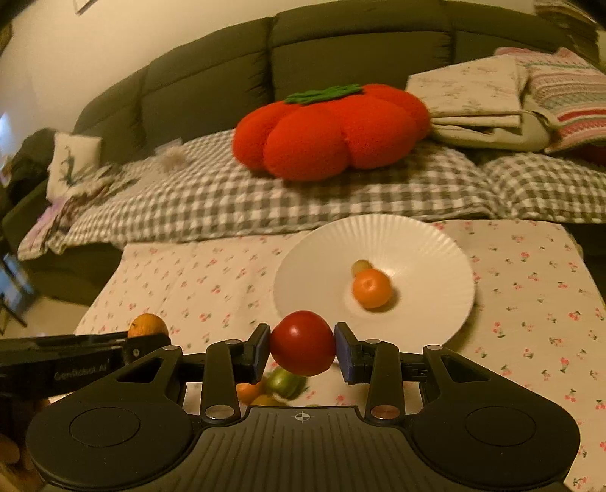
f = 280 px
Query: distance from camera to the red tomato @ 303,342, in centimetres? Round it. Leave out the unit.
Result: 13
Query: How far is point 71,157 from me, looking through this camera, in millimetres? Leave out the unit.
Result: 904
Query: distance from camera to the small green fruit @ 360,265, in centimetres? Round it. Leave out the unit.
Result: 31
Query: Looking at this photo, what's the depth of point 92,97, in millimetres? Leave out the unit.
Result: 1031
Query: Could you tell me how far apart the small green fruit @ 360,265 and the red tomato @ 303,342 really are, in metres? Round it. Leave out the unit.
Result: 0.20
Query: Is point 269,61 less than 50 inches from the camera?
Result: yes
